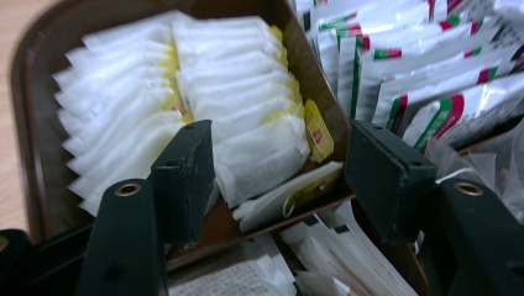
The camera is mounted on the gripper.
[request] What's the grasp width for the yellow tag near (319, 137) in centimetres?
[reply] 1.1 centimeters
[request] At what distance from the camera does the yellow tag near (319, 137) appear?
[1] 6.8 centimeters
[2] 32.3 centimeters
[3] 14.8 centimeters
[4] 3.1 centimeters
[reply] 3
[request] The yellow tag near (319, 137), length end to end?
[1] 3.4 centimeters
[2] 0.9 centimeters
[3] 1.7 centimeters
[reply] 1
